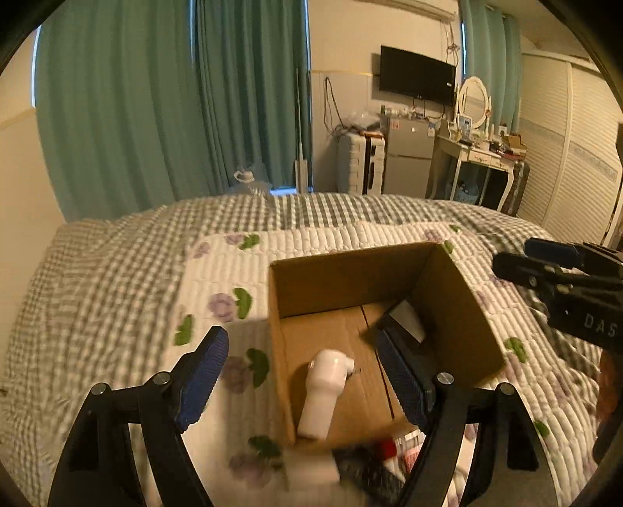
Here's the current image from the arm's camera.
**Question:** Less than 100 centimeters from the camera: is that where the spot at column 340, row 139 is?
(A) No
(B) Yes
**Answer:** (A)

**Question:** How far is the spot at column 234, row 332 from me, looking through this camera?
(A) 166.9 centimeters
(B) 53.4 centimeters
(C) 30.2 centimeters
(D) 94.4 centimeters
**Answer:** (C)

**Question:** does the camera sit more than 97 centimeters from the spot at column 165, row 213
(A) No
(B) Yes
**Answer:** (A)

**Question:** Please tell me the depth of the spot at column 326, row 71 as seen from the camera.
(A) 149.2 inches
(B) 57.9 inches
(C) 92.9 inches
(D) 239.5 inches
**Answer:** (B)

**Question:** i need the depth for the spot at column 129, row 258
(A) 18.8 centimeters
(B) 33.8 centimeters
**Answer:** (B)

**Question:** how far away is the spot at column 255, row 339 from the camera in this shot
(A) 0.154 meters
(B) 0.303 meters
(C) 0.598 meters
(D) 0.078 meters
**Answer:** (B)

